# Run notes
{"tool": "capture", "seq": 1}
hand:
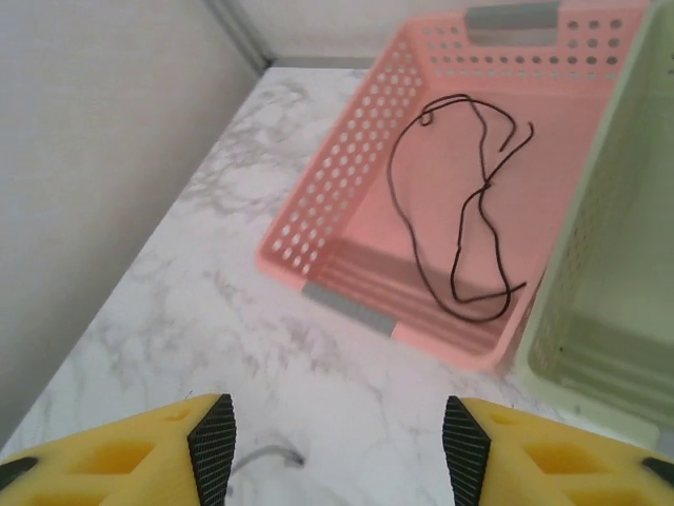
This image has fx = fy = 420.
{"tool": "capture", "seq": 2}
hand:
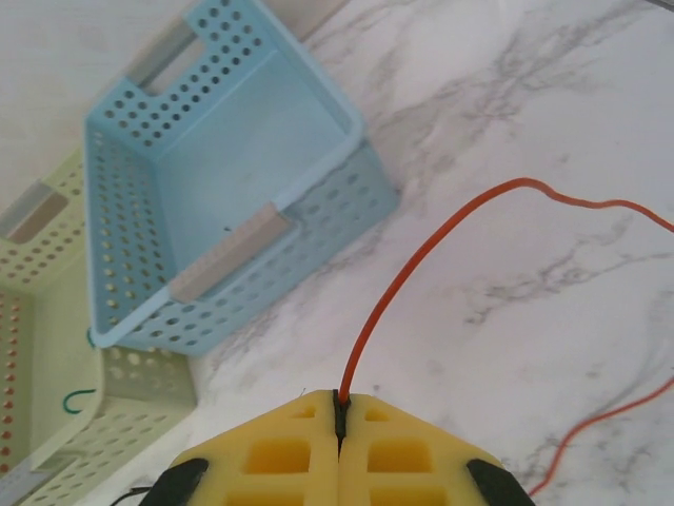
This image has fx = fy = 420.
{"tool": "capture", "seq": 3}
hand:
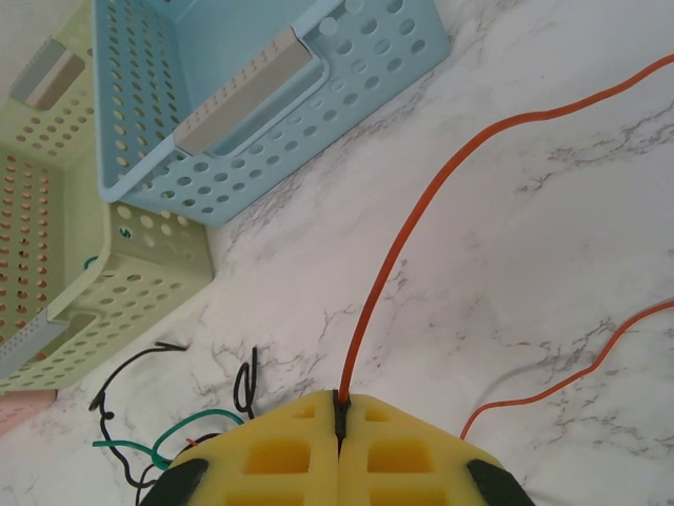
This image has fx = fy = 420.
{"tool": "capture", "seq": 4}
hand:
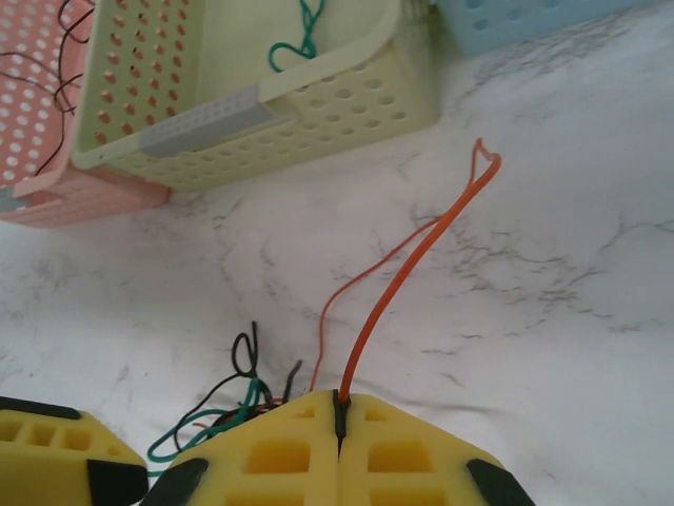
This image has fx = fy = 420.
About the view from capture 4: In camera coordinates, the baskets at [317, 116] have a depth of 20.4 centimeters.
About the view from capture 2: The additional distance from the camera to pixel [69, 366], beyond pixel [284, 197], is 17.8 centimeters.
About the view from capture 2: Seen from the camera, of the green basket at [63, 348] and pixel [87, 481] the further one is the green basket at [63, 348].
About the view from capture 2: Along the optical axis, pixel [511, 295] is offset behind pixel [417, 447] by 15.5 centimeters.
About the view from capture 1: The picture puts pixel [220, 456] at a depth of 8.6 centimeters.
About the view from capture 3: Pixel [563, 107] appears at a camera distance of 19.0 centimeters.
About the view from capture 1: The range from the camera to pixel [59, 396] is 50.9 centimeters.
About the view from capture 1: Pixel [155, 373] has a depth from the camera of 45.4 centimeters.
